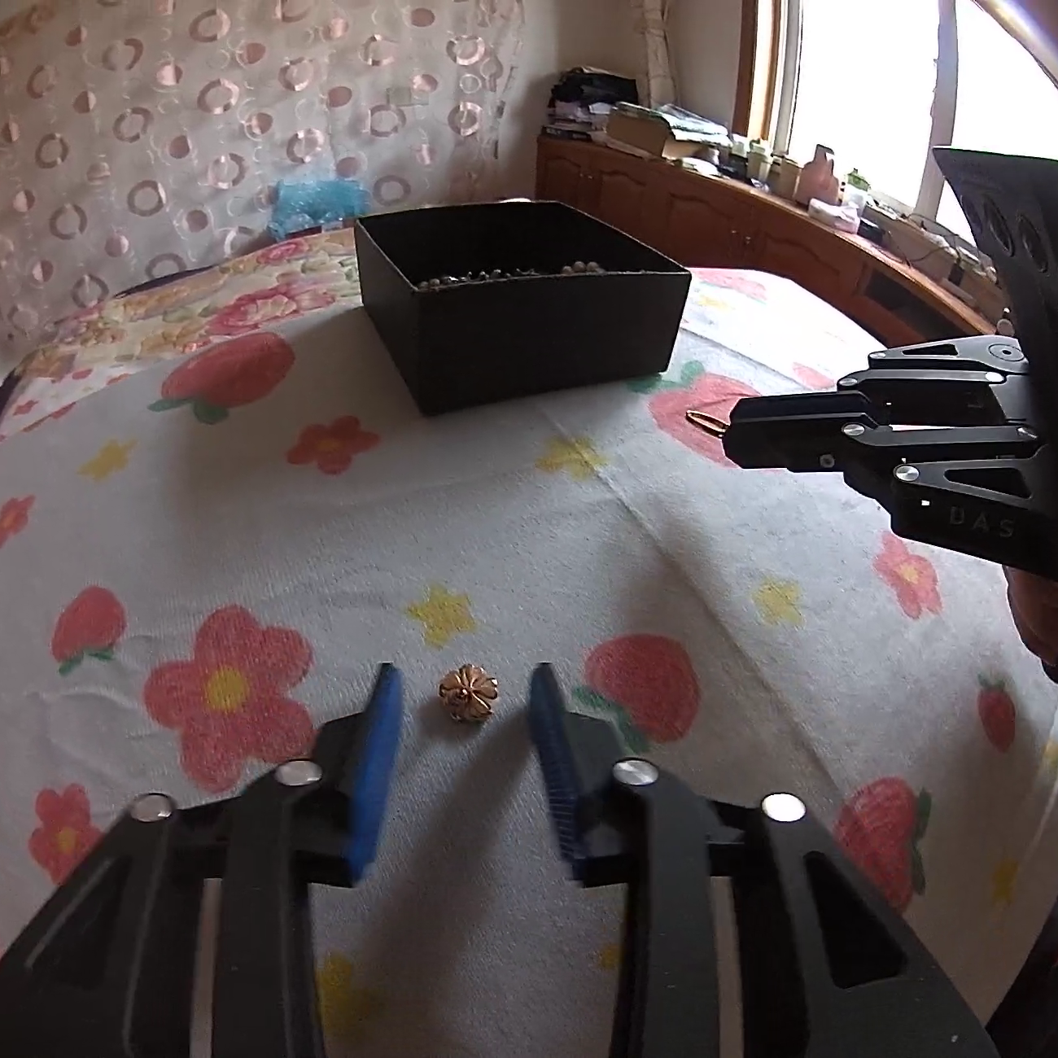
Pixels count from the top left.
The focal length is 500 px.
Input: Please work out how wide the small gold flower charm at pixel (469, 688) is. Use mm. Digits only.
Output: 15
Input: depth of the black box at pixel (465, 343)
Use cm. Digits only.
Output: 17.5
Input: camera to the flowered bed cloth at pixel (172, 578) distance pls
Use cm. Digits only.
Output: 15.0
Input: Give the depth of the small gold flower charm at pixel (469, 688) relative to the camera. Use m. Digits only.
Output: 0.123
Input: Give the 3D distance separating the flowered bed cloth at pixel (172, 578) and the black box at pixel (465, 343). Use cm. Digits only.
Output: 13.5
